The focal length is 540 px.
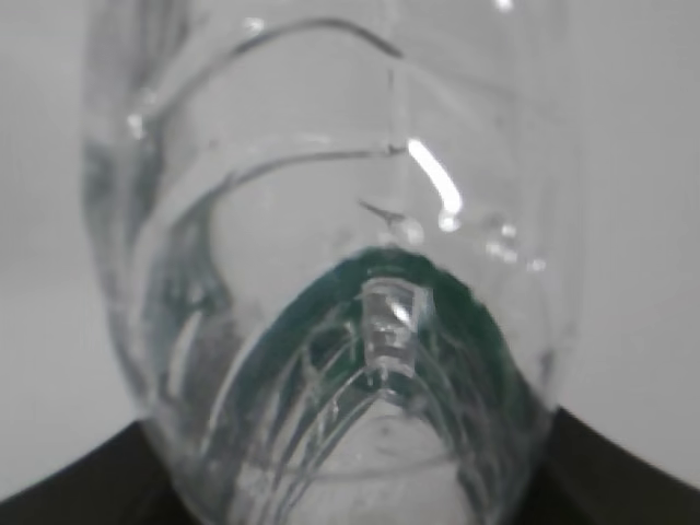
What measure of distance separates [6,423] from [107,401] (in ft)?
0.19

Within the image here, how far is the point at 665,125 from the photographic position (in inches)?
12.62

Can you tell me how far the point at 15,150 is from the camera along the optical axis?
291mm

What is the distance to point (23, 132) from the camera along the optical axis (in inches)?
11.49

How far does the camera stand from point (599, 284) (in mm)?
327

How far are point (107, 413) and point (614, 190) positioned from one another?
34.2cm

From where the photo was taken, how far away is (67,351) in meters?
0.34

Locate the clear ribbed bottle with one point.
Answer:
(329, 307)

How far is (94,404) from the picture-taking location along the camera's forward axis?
0.34m

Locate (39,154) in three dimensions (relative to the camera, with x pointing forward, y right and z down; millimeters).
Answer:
(302, -175, -49)

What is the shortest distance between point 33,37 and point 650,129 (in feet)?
1.14

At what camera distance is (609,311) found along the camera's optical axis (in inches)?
12.78

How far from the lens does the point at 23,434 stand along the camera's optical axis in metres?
0.33

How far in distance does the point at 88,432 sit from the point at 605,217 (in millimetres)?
348

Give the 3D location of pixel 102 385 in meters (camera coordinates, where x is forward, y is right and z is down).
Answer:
(0.343, -0.159, 0.091)
